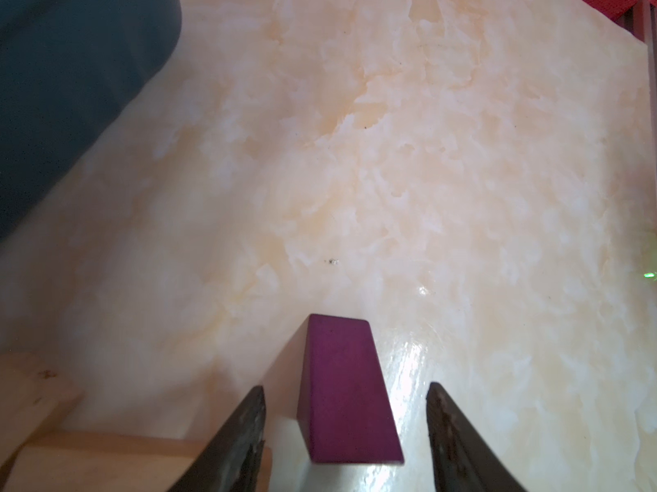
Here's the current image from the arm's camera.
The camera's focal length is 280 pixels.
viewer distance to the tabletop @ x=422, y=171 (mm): 164
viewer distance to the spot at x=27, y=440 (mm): 90
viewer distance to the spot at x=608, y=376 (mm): 154
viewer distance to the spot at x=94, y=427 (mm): 104
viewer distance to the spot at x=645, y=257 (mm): 186
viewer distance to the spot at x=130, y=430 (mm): 106
